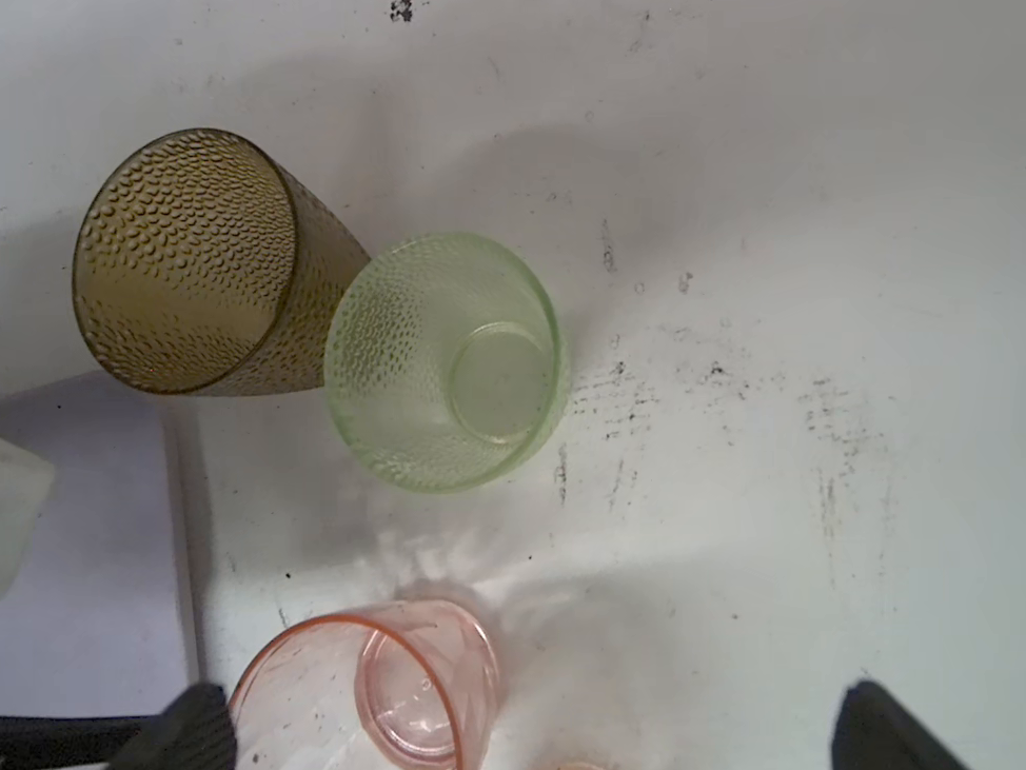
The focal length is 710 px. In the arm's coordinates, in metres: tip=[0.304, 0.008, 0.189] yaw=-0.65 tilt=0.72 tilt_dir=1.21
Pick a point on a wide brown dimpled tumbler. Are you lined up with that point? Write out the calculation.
Wide brown dimpled tumbler: at (218, 263)
Where the gripper would land, going straight down: (643, 567)
Error right in the picture ≈ -0.153 m
Error up in the picture ≈ 0.105 m
Picture right, in the arm's axes = (cos(yaw), sin(yaw)) = (cos(-0.65), sin(-0.65)) = (0.796, -0.605)
Picture up, in the arm's axes = (-sin(yaw), cos(yaw)) = (0.605, 0.796)
Move = error right × picture right + error up × picture up = -0.153 × (0.796, -0.605) + 0.105 × (0.605, 0.796) = (-0.058, 0.176) m
New position = tip + move = (0.304, 0.008) + (-0.058, 0.176) = (0.246, 0.184) m
Length of the move = √((-0.058)² + 0.176²) = 0.185 m
Lined up (within 0.02 m)? 0.185 ≥ 0.02, so no
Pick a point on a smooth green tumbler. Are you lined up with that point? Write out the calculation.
Smooth green tumbler: at (444, 364)
Where the gripper would land, going straight down: (643, 567)
Error right in the picture ≈ -0.076 m
Error up in the picture ≈ 0.072 m
Picture right, in the arm's axes = (cos(yaw), sin(yaw)) = (cos(-0.65), sin(-0.65)) = (0.796, -0.605)
Picture up, in the arm's axes = (-sin(yaw), cos(yaw)) = (0.605, 0.796)
Move = error right × picture right + error up × picture up = -0.076 × (0.796, -0.605) + 0.072 × (0.605, 0.796) = (-0.017, 0.103) m
New position = tip + move = (0.304, 0.008) + (-0.017, 0.103) = (0.287, 0.111) m
Length of the move = √((-0.017)² + 0.103²) = 0.104 m
Lined up (within 0.02 m)? 0.104 ≥ 0.02, so no
